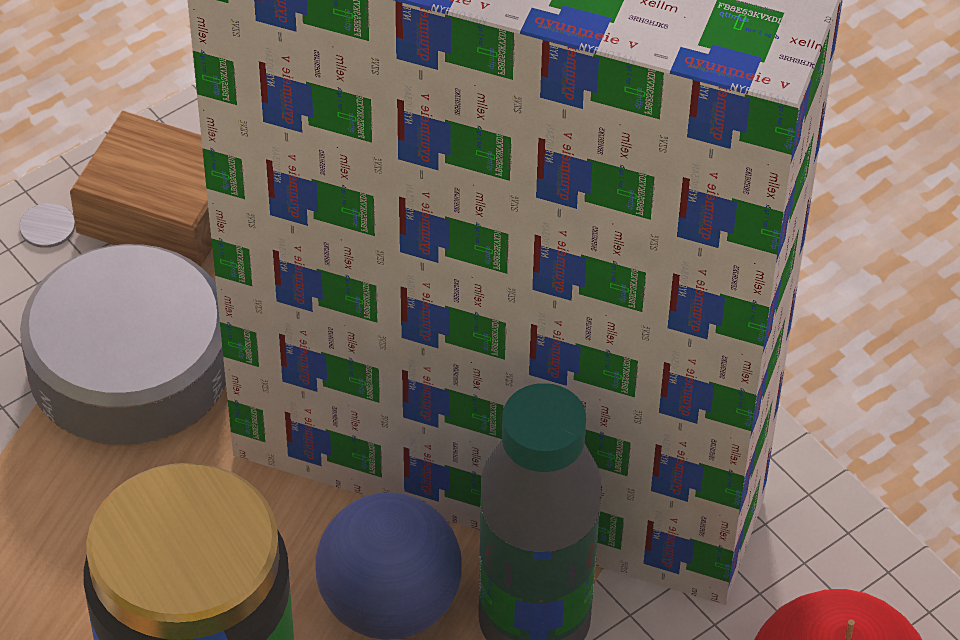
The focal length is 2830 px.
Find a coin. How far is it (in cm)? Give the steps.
Position in the image: (47, 225)
Opposite edges: (19, 225), (74, 225)
Size in pixels = 74 - 19 = 55 px
True size ≈ 2.4 cm
Depth = focal length × true size / size in pixels = 2830 × 2.4 / 55 = 123.5 cm
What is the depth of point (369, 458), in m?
1.125
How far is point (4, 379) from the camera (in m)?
1.183
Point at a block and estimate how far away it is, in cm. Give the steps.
Position in the image: (146, 189)
Opposite edges: (133, 243), (169, 125)
Size in pixels = √((169 - 133)² + (243 - 125)²) = 123 px
True size ≈ 5.5 cm
Depth = focal length × true size / size in pixels = 2830 × 5.5 / 123 = 126.5 cm
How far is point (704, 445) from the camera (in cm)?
104.1
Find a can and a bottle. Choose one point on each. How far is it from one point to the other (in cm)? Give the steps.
Can: pixel (124, 344), depth ≈ 115.0 cm
Bottle: pixel (539, 521), depth ≈ 102.5 cm
Difference across the image ≈ 17.8 cm
Depth difference = 115.0 - 102.5 = 12.5 cm
Total distance = √(difference across the image² + depth difference²) = √(17.8² + 12.5²) = 21.8 cm
